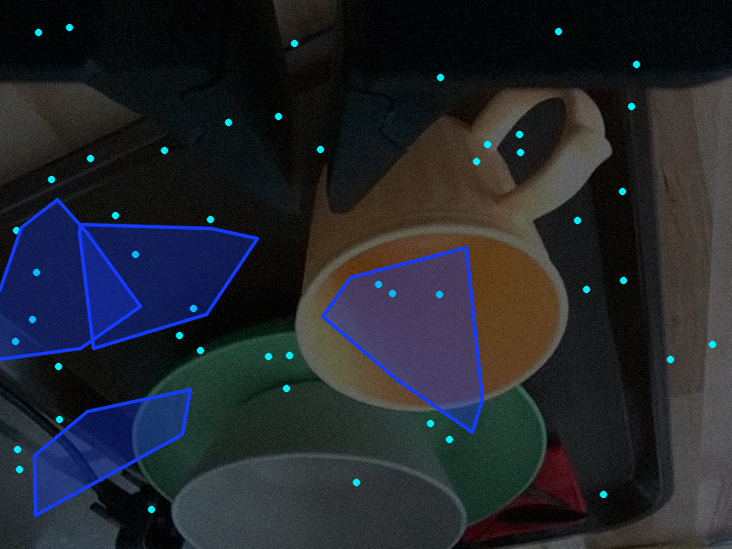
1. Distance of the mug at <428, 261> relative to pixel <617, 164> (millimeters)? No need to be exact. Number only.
90
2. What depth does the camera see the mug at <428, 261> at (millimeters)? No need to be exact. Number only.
235
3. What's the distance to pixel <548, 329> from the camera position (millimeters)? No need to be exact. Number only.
171
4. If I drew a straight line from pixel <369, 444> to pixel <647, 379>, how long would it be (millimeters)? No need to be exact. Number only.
181
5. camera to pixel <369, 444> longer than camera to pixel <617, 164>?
yes
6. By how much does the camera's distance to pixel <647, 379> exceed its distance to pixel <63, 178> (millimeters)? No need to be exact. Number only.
106
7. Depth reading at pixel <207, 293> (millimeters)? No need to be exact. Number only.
278
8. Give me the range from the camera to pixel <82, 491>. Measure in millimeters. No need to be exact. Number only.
2311
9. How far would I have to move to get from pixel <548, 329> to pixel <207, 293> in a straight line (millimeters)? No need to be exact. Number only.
183
